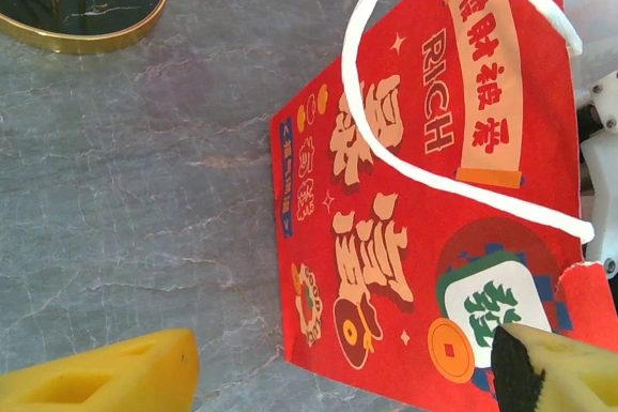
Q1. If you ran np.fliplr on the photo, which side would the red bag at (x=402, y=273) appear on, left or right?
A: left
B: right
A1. A

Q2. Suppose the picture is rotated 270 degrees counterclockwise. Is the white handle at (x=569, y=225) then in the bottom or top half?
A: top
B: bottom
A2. B

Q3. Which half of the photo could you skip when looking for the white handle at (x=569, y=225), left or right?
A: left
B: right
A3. A

